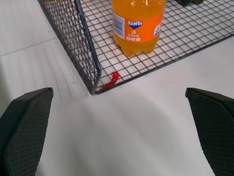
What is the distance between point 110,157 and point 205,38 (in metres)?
0.222

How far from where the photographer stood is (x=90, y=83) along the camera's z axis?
231mm

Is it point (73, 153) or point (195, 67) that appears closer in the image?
point (73, 153)

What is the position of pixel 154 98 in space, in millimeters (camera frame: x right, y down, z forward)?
(44, 13, 237)

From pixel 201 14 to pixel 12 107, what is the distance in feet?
1.120

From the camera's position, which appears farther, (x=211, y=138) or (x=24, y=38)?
(x=24, y=38)

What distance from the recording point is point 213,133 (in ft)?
0.277

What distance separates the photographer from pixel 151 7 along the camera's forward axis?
8.40 inches

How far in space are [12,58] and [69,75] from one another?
8.9 cm

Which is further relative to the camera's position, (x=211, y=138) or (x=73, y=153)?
(x=73, y=153)

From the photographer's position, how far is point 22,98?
0.262ft

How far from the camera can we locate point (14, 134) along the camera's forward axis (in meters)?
0.061

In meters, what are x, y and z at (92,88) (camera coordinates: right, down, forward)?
(-0.029, 0.001, 0.230)

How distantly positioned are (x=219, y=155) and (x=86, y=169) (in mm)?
140

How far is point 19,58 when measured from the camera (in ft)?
0.863

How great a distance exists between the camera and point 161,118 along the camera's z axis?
223mm

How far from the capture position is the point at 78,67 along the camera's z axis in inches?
9.80
